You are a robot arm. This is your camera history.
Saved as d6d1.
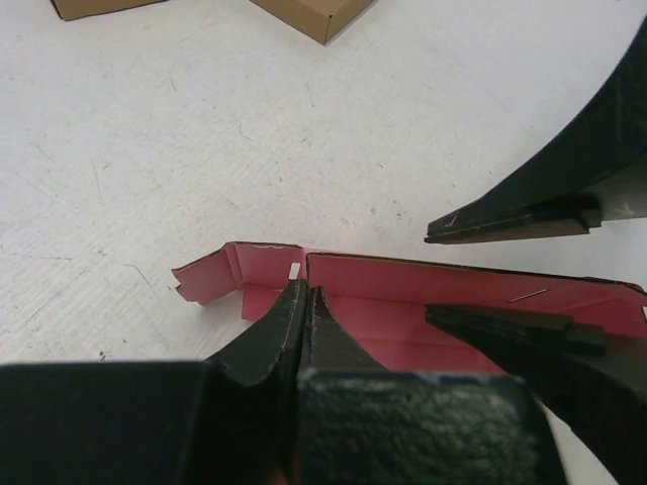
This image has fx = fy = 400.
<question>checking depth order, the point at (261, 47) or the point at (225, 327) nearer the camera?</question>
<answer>The point at (225, 327)</answer>
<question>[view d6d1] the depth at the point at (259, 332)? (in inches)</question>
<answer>3.7 inches</answer>
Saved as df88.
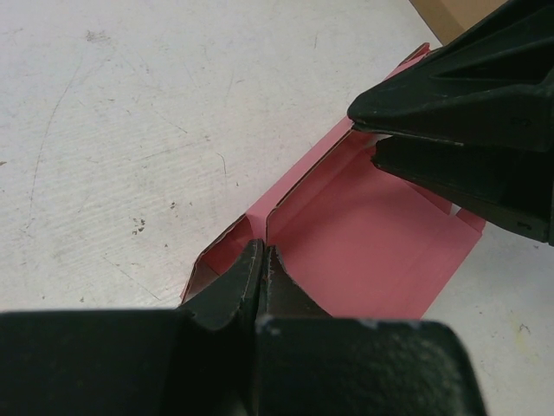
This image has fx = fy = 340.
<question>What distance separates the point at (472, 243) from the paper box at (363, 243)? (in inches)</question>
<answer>3.0 inches</answer>
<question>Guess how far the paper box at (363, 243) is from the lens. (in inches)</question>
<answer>9.1 inches</answer>
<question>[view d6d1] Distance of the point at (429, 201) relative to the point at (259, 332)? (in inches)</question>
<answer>8.1 inches</answer>
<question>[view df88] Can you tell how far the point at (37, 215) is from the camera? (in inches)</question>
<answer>8.8 inches</answer>
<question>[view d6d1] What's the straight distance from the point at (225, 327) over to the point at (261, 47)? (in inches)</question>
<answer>8.7 inches</answer>
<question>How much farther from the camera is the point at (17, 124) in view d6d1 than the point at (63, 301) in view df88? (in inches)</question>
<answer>1.8 inches</answer>
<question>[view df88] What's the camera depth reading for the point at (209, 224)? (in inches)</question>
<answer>9.1 inches</answer>
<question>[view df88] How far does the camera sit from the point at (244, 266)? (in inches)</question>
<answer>4.4 inches</answer>
